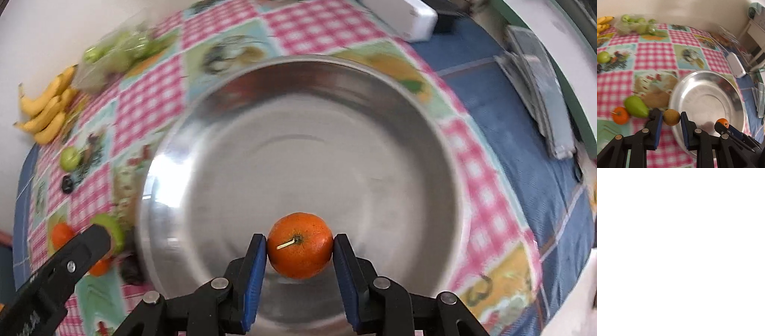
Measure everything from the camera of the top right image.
What's the 3D distance the steel bowl at (706, 98) to the checked tablecloth at (653, 55)? Use a full sentence.
Between the steel bowl at (706, 98) and the checked tablecloth at (653, 55), the distance is 8 in.
What's the 3D distance the green mango at (635, 106) to the dark plum at (597, 69)? Use a full sentence.
Between the green mango at (635, 106) and the dark plum at (597, 69), the distance is 7 in.
What's the 3D distance the green round fruit at (603, 57) to the brown kiwi at (671, 117)? Use a full sentence.
Between the green round fruit at (603, 57) and the brown kiwi at (671, 117), the distance is 10 in.
What's the 3D distance the spot at (723, 78) to the spot at (703, 17)? Use a full sentence.
Between the spot at (723, 78) and the spot at (703, 17), the distance is 15 in.
What's the 3D distance the spot at (677, 30) to the spot at (731, 80)? Use a full sentence.
Between the spot at (677, 30) and the spot at (731, 80), the distance is 13 in.
What's the 3D distance the spot at (666, 20) to the spot at (730, 62)? Use a full sentence.
Between the spot at (666, 20) and the spot at (730, 62), the distance is 15 in.
